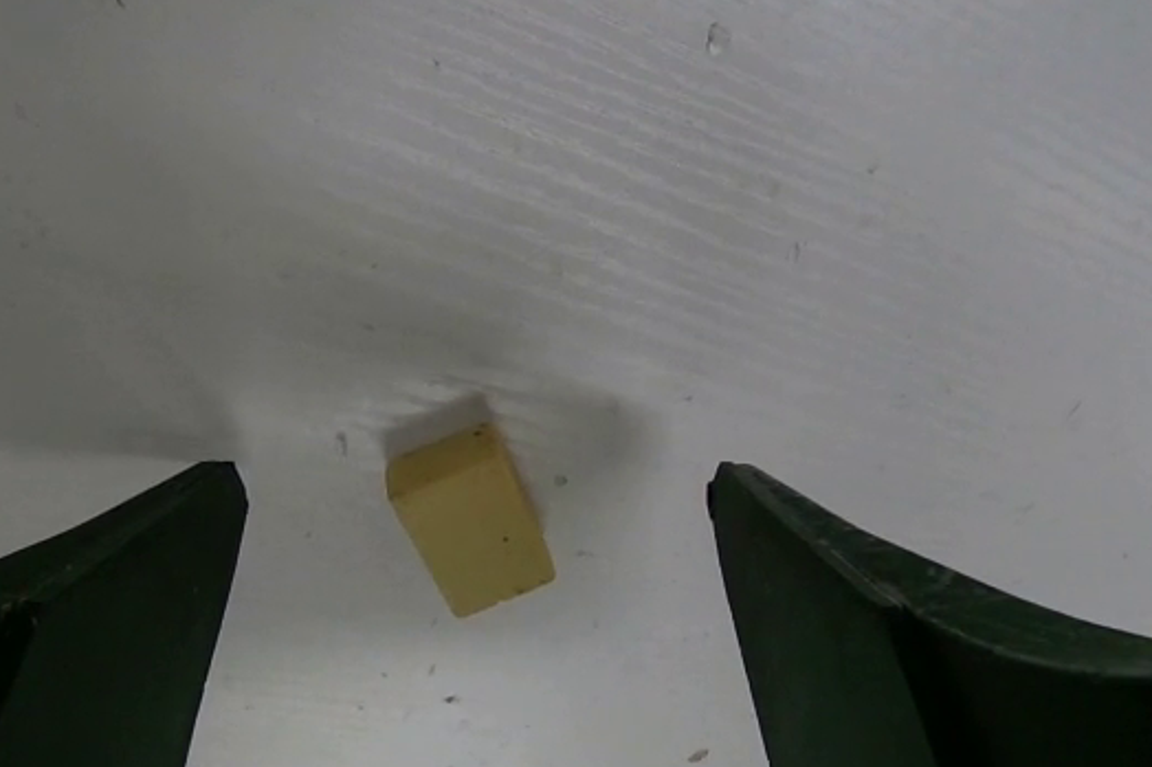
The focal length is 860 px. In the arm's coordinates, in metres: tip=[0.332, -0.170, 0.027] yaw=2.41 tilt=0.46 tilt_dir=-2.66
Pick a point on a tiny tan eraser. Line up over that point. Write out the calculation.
Tiny tan eraser: pixel (456, 493)
Spot straight below the gripper: (474, 472)
Error right in the image ≈ -0.003 m
Error up in the image ≈ -0.004 m
Image right, in the arm's axes = (cos(yaw), sin(yaw)) = (cos(2.41), sin(2.41)) = (-0.744, 0.668)
Image up, in the arm's axes = (-sin(yaw), cos(yaw)) = (-0.668, -0.744)
Move = error right × image right + error up × image up = -0.003 × (-0.744, 0.668) + (-0.004) × (-0.668, -0.744) = (0.005, 0.001) m
New position = tip + move = (0.332, -0.170) + (0.005, 0.001) = (0.337, -0.169) m
Length of the move = √(0.005² + 0.001²) = 0.005 m
Lined up already (within 0.02 m)? 0.005 < 0.02, so yes
